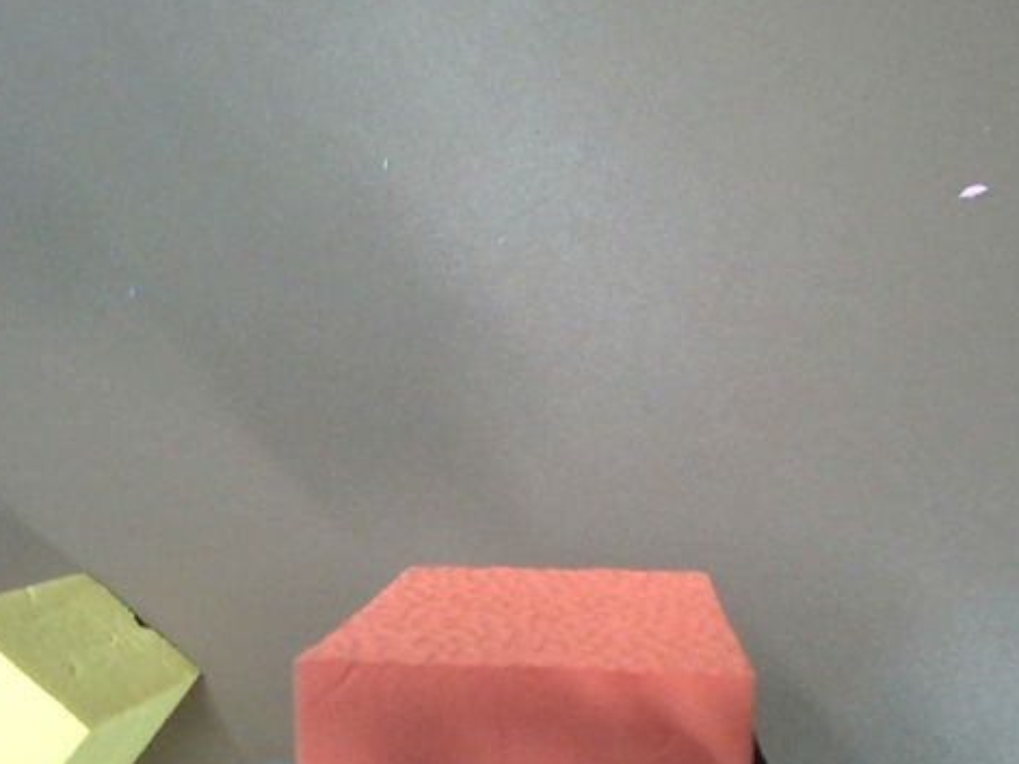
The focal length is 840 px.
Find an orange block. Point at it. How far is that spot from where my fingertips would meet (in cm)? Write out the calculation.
Where the fingertips would meet: at (549, 750), depth ≈ 16.4 cm
Orange block: at (524, 739), depth ≈ 10.9 cm
Ahead = object depth − fingertip depth = 10.9 − 16.4 = -5.5 cm
Right of the fingertips ≈ 0.0 cm
Down from the fingertips ≈ -2.2 cm
Distance = √(ahead² + right² + down²) = √((-5.5)² + 0.0² + (-2.2)²) = 5.9 cm
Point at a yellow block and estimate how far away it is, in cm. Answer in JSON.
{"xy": [40, 689], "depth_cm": 25.3}
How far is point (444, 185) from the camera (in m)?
0.30
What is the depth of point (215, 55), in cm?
30.8
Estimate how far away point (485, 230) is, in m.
0.30
